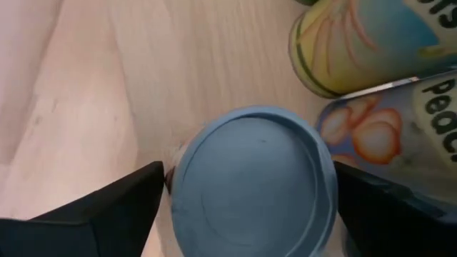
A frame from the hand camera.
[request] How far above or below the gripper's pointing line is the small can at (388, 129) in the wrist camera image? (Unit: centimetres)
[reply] Up 1.7cm.
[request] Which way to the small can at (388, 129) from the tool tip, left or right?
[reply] Right.
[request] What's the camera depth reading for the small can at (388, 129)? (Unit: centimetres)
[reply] 11.2cm.
